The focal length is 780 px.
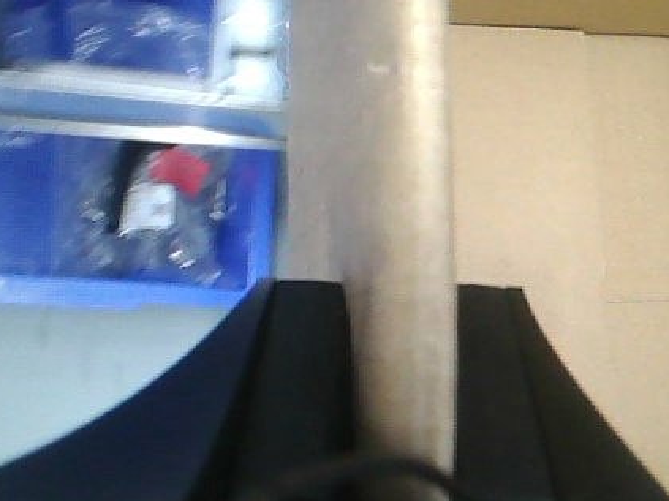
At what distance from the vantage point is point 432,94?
0.102m

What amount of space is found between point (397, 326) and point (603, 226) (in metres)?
0.266

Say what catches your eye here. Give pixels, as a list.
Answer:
- blue bins (92, 15)

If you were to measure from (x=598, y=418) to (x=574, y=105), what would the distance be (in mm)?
275

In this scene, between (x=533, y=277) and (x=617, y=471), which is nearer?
(x=617, y=471)

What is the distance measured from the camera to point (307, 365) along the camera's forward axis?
3.83 inches

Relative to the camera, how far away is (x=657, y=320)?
0.337 metres

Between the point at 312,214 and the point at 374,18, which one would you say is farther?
the point at 312,214

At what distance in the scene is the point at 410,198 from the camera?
0.328 ft

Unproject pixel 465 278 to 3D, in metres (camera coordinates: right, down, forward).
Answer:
(0.055, 0.012, 0.323)

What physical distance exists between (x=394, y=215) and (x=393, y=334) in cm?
1.5

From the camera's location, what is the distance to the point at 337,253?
0.122 metres

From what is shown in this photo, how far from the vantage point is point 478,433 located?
0.085 m

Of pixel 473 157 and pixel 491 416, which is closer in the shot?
pixel 491 416

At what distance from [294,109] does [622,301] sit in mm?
207

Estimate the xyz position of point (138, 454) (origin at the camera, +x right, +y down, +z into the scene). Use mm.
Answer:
(-18, 18, 75)

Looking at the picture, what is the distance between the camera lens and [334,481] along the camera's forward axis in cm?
9.2

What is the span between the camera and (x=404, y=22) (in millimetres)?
104
